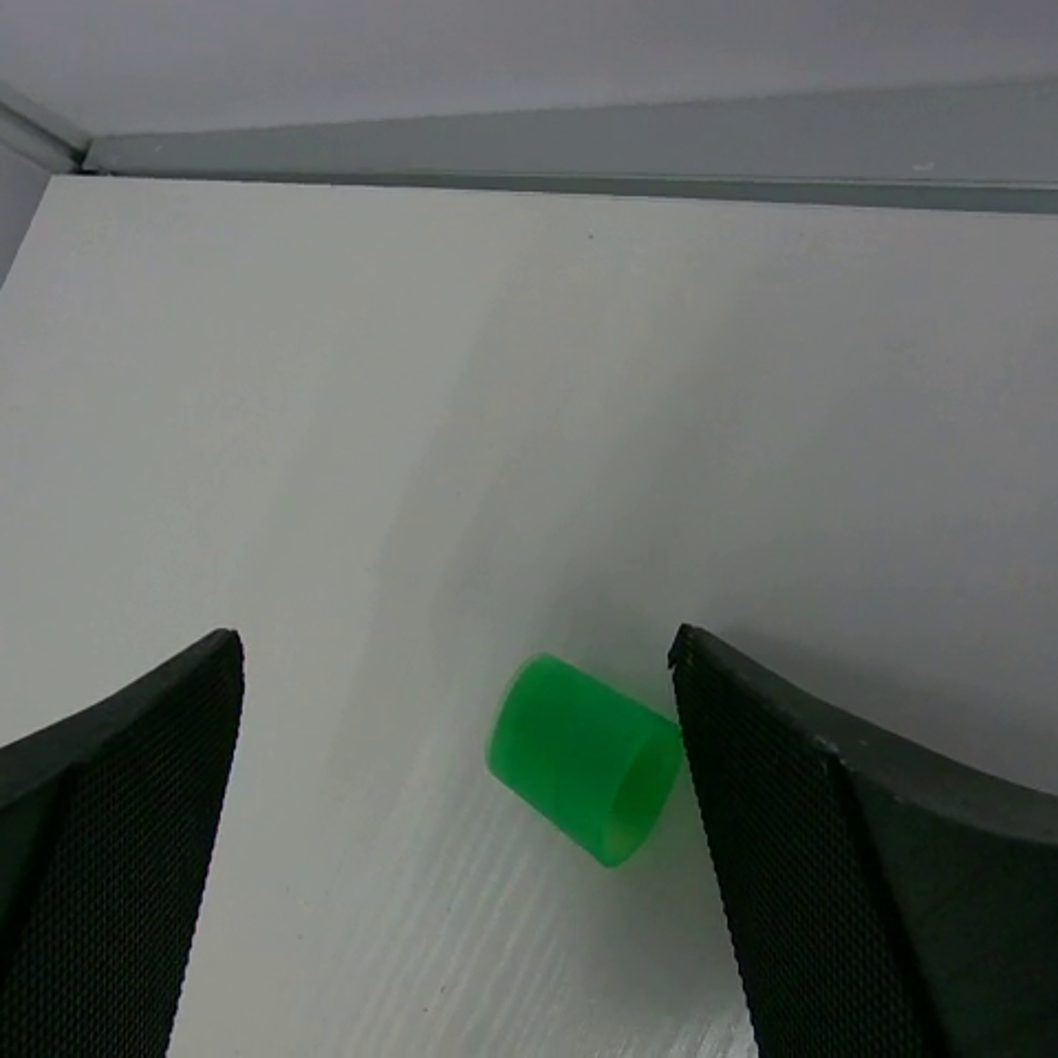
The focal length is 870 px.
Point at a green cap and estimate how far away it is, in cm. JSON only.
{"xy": [591, 759], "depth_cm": 14.0}
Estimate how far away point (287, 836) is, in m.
0.210
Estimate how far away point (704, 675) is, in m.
0.133
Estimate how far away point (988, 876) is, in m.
0.061
